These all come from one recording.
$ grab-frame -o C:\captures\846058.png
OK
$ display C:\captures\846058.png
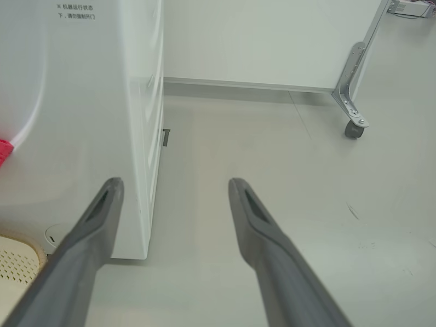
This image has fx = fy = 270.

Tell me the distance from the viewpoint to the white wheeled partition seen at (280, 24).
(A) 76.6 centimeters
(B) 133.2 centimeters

(A)

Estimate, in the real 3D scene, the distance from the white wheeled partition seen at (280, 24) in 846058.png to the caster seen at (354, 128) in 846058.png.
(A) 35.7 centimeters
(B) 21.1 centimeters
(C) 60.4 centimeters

(A)

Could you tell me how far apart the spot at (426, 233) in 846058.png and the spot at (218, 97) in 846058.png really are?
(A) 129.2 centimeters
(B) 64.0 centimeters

(B)

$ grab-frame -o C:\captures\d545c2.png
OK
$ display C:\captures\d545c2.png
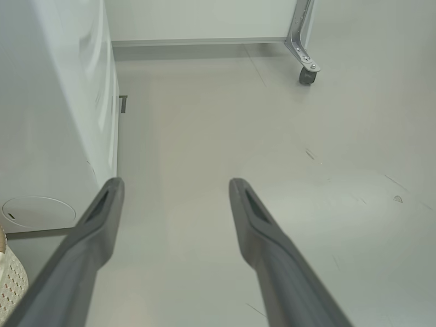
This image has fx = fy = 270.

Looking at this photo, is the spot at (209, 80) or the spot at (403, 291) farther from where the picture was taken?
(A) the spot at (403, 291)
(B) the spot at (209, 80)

(B)

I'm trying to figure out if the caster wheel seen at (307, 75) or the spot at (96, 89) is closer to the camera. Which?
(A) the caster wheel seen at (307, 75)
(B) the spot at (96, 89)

(B)

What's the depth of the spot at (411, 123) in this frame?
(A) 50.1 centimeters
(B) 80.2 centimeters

(B)

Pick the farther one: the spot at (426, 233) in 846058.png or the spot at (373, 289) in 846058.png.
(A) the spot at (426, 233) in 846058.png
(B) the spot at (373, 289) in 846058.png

(A)

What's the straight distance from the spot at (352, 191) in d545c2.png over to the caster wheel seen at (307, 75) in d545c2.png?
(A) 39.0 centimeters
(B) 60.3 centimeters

(A)

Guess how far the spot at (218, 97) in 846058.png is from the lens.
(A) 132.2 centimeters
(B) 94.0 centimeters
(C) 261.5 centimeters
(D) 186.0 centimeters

(B)

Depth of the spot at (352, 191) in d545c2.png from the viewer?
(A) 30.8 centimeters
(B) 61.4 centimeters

(B)

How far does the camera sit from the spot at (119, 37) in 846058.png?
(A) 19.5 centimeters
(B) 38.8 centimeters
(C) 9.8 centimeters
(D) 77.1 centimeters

(A)

